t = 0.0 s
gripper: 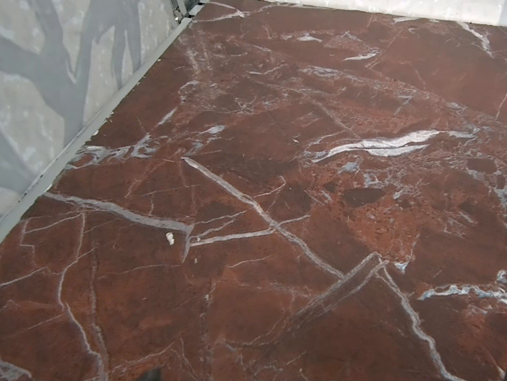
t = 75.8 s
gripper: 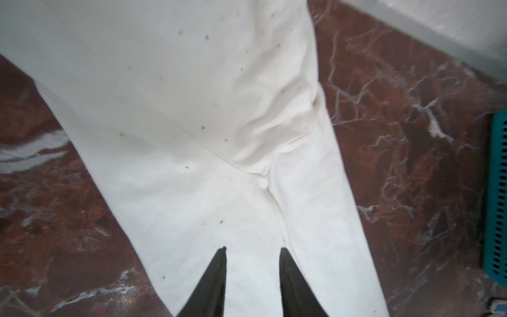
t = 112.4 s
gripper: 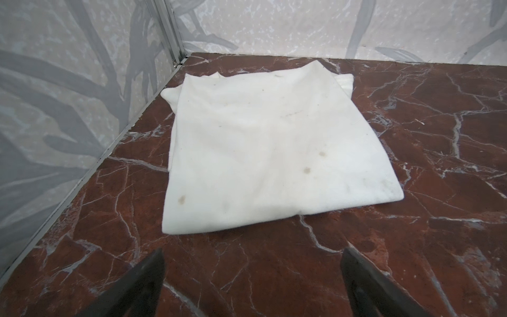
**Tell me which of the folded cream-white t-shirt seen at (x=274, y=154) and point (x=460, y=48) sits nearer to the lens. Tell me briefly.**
The folded cream-white t-shirt seen at (x=274, y=154), I think.

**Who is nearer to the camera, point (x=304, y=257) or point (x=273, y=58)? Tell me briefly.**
It looks like point (x=304, y=257) is nearer.

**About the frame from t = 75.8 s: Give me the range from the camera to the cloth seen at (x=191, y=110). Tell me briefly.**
It's about 15.5 centimetres away.

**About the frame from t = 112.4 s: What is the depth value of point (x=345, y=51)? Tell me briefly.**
Maybe 37.1 centimetres.

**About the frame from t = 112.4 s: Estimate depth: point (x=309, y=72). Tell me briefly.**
Its depth is about 28.6 centimetres.

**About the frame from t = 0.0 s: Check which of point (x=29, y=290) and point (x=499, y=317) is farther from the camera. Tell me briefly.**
I'd go with point (x=29, y=290).

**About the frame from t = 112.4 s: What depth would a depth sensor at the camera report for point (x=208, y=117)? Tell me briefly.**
Depth: 22.2 centimetres.

